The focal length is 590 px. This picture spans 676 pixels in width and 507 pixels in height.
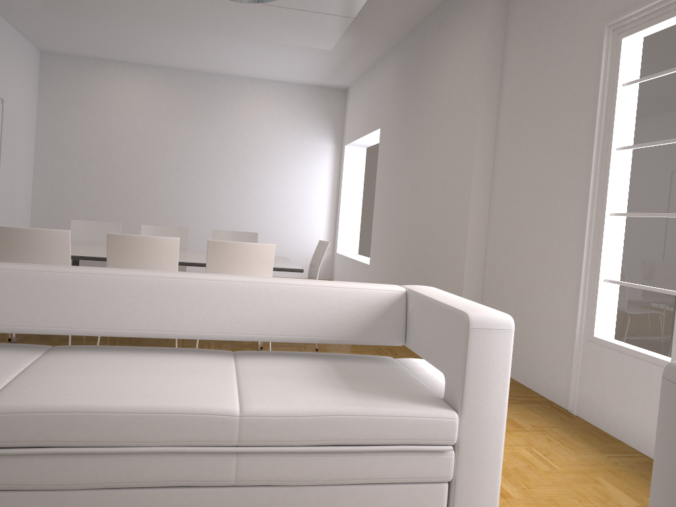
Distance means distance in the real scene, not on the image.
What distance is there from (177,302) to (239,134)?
8.28 meters

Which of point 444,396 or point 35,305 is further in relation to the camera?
point 35,305

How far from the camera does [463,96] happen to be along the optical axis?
545 cm

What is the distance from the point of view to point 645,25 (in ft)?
11.1

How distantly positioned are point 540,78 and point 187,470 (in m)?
3.86

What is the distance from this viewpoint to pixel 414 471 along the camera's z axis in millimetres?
1988

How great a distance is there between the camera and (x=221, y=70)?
32.7ft

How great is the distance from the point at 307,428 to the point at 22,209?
29.4 feet

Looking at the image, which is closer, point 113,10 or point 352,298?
point 352,298

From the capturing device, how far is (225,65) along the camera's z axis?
9.58m

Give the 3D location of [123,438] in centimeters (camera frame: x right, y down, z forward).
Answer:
(-65, 60, 178)

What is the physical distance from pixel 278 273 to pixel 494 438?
8.72 m

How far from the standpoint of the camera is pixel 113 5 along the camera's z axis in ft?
21.5

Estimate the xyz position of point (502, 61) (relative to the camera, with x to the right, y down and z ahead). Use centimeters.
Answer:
(144, -157, 511)

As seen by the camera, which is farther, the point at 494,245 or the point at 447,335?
the point at 494,245

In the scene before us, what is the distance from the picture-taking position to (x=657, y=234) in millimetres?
3244

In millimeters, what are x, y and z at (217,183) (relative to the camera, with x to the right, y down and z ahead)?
(-2123, -1011, 10313)

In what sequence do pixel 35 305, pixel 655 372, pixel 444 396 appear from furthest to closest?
pixel 655 372, pixel 35 305, pixel 444 396

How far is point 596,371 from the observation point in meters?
3.60

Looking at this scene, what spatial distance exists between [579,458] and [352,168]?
26.2 feet

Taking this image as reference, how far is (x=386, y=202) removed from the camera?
768 centimetres

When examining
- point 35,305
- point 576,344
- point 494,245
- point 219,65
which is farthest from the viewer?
point 219,65

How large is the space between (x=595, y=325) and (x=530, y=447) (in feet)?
3.20
